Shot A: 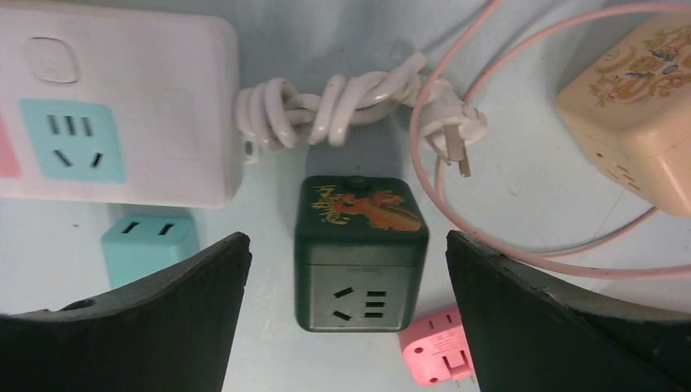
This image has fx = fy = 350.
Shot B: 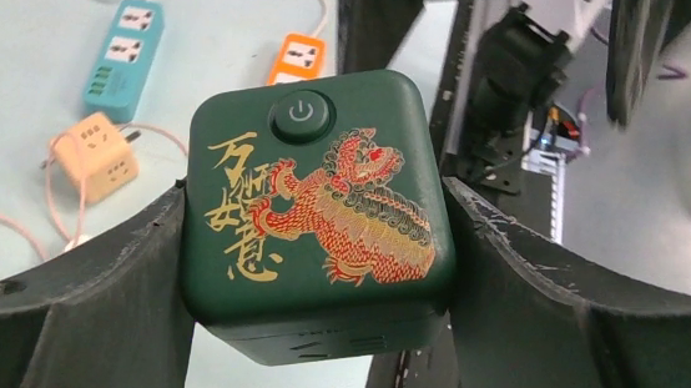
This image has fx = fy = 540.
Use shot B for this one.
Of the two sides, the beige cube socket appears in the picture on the left.
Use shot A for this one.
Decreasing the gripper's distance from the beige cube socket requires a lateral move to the right.
